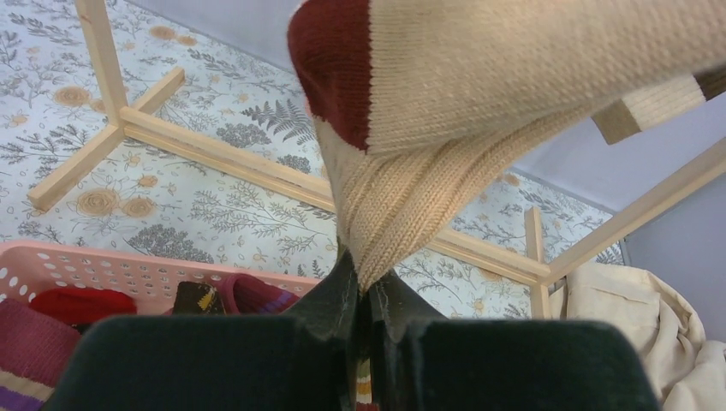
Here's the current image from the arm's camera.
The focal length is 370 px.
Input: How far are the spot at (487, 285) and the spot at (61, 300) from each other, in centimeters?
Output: 46.9 cm.
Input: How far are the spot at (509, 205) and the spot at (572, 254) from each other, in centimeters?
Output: 16.7 cm.
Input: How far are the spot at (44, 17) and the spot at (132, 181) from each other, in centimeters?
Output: 34.9 cm.
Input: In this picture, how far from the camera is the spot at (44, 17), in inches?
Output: 21.7 in.
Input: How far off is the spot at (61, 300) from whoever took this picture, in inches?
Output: 12.6 in.
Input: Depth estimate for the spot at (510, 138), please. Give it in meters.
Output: 0.089 m.
